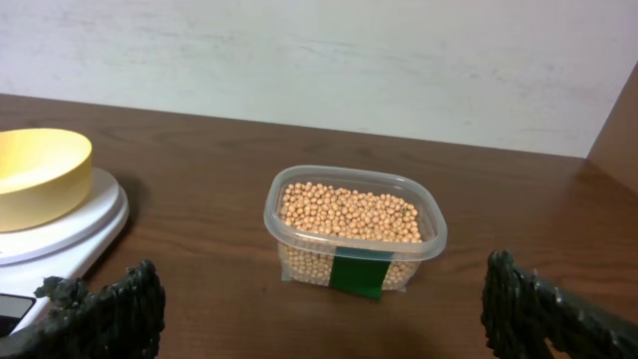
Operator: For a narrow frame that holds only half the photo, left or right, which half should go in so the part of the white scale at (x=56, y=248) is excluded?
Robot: right
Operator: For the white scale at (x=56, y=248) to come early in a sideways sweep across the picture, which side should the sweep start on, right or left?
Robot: left
